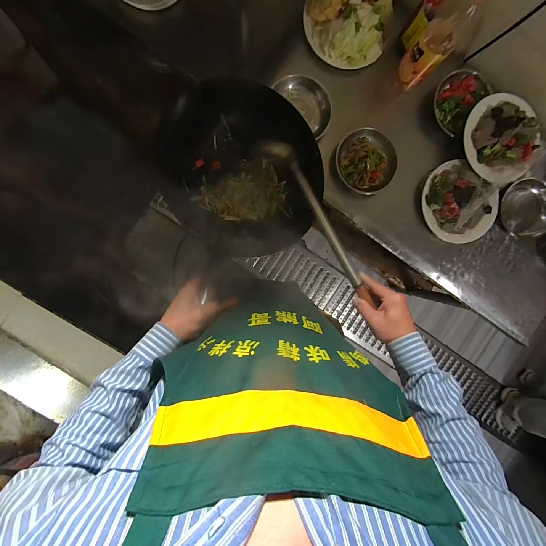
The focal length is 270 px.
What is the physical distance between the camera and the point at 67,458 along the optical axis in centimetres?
34.3

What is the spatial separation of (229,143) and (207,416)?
0.623m

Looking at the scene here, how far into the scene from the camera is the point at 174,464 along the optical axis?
21.7 cm

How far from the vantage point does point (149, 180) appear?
6.202ft

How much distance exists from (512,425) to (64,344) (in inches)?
98.70

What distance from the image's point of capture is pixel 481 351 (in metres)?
1.674

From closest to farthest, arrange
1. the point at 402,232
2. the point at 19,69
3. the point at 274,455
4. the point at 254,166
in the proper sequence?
the point at 274,455
the point at 254,166
the point at 402,232
the point at 19,69

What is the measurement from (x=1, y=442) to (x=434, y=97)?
4.759 feet

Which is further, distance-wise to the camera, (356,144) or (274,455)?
(356,144)

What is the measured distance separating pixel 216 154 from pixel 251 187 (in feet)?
0.382

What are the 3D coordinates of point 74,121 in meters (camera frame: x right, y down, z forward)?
(-1.182, -0.903, 1.591)

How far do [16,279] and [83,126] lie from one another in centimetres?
97.2

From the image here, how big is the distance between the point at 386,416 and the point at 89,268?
184.5 cm

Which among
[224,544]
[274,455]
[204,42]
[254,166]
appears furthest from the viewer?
[204,42]

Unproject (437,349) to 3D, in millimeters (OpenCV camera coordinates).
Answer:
(1049, 487, 1706)

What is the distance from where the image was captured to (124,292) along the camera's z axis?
1737 mm

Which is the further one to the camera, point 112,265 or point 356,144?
point 112,265

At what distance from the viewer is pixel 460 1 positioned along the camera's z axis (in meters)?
0.557

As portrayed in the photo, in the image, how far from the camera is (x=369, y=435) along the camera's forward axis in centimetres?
25.2

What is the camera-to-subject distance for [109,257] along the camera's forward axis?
1677 millimetres

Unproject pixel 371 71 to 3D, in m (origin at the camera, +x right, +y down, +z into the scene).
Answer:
(0.285, -0.583, 0.776)

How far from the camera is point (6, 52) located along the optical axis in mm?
1353

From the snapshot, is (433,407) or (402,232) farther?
(402,232)
